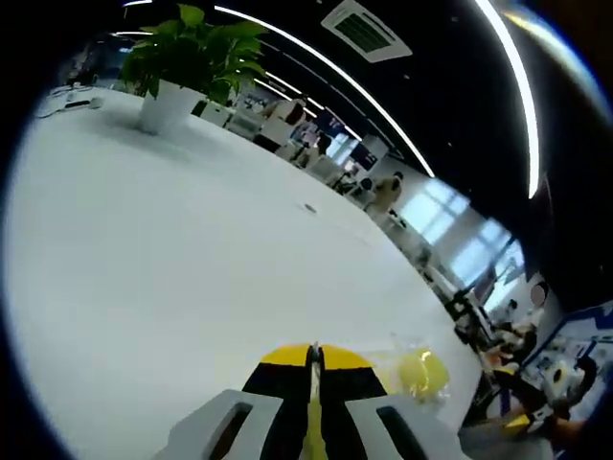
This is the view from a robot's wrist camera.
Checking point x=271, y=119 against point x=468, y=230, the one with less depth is point x=271, y=119.
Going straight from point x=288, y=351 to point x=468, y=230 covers 5.18 m.
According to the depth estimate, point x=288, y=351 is 0.09 m from the camera.
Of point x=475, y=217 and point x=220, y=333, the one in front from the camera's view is point x=220, y=333.
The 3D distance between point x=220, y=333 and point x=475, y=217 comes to 5.34 m.
